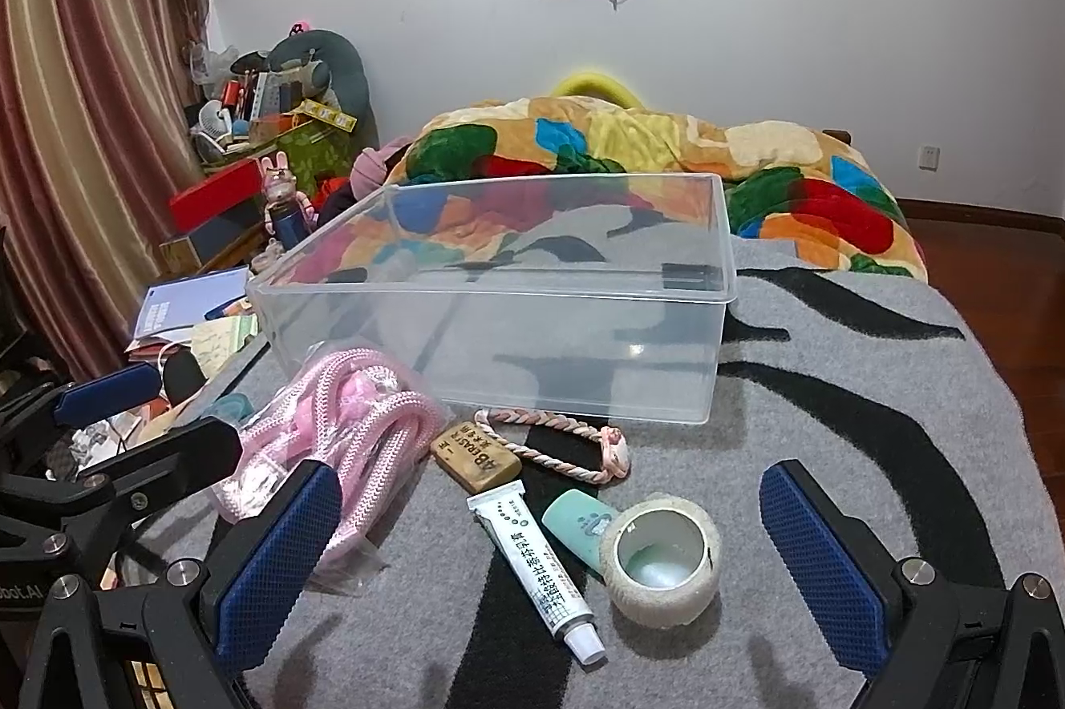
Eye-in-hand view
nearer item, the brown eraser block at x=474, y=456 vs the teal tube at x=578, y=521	teal tube
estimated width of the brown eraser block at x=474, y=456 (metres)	0.025
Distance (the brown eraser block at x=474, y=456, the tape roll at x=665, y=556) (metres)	0.099
